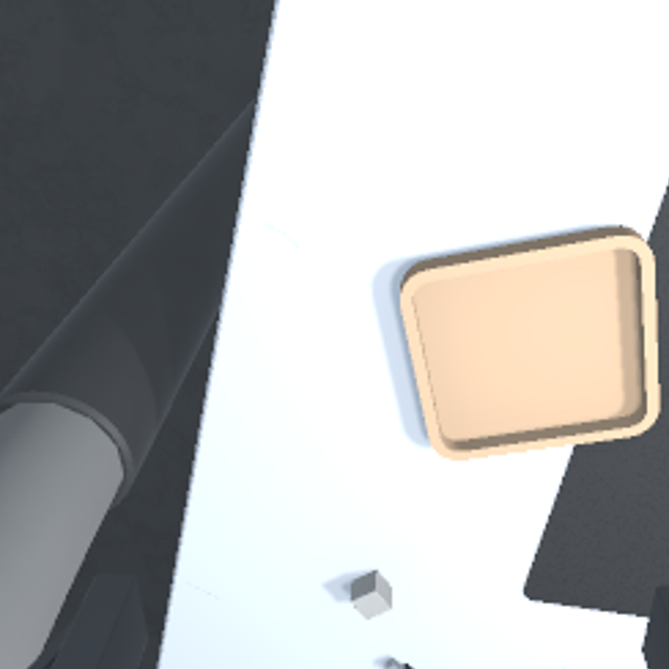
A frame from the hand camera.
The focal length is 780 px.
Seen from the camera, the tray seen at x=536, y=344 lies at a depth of 0.408m.
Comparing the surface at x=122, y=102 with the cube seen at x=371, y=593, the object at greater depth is the surface at x=122, y=102.
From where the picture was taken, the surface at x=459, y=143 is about 0.369m away.
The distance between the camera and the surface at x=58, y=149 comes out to 1.290m.
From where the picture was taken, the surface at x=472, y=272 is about 0.382m away.
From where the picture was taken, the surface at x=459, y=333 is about 0.410m away.
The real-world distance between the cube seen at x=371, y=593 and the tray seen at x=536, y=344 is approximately 0.192m.
